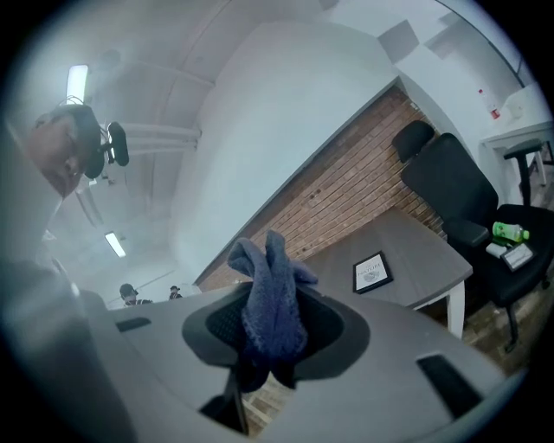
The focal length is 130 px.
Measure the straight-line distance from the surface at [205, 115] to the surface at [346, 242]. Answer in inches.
Around 83.8 inches.
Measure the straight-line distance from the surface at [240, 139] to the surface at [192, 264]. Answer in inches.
Around 111.4 inches.
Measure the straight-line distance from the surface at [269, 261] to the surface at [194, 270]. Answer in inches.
Around 135.3 inches.
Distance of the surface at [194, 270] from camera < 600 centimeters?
yes
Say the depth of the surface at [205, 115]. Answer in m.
It's roughly 1.308 meters from the lens.
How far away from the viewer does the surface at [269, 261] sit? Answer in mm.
It's about 96 millimeters away.
